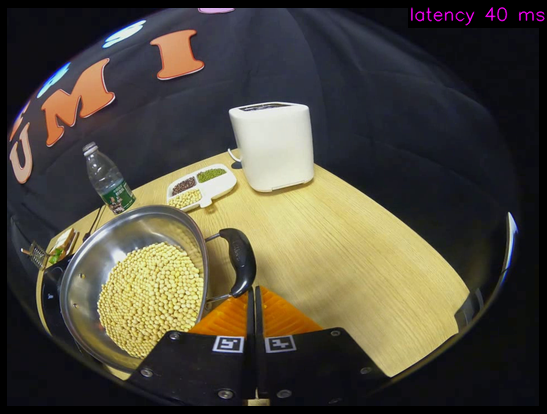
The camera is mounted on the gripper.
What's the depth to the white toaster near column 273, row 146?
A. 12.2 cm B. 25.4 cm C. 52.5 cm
B.
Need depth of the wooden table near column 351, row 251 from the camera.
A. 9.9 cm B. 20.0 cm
B.
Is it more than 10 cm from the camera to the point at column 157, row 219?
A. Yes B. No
A.
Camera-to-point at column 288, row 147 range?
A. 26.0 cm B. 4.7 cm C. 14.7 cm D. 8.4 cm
A.
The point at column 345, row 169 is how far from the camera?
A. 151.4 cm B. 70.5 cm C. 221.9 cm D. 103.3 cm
B.
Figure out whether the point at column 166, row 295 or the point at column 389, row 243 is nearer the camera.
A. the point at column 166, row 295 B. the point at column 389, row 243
A.
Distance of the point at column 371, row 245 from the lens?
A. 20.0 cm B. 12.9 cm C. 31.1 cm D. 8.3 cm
A.
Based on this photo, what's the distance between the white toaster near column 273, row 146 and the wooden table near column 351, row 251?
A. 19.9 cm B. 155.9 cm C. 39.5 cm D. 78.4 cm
A.
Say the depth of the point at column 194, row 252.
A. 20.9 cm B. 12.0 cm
A.
